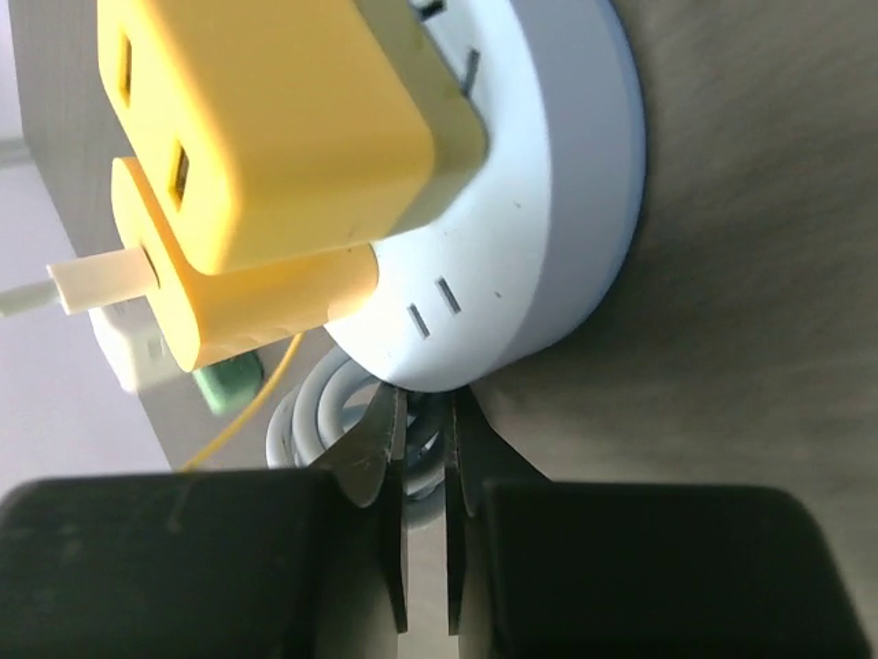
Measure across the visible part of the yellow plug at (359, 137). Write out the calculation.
Actual size: about 5.9 cm
Opposite edges: (129, 137), (484, 137)
Size in the image = 484 - 129 = 355 px
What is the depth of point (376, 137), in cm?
7.5
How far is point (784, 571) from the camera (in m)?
0.031
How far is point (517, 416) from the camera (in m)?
0.154
